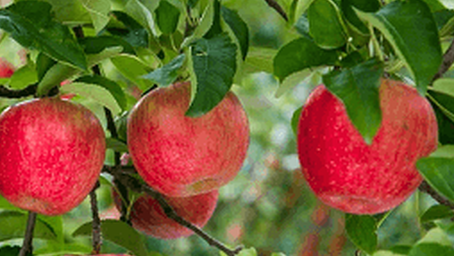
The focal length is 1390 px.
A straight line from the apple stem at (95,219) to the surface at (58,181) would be 6.8 cm long.
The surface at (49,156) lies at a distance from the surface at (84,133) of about 3.3 cm.
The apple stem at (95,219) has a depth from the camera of 88.8 cm.
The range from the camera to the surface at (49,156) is 82.6 cm.
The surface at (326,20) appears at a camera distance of 75.0 cm.
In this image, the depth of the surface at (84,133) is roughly 84.7 cm.
